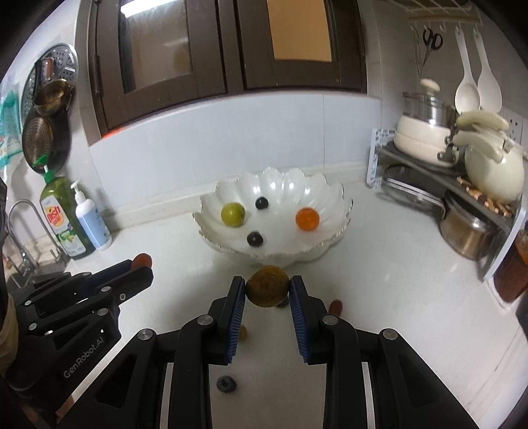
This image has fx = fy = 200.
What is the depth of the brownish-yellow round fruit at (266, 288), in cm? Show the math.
Real span ~ 2.6 cm
Opposite edges: (265, 307), (269, 265)
Span in pixels = sqrt((269 - 265)**2 + (307 - 265)**2) = 42 px
Depth = focal length * real span / span in pixels = 200 * 2.6 / 42 = 12.4 cm
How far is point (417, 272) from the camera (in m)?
0.273
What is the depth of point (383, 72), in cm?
36.3
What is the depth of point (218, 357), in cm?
6.3
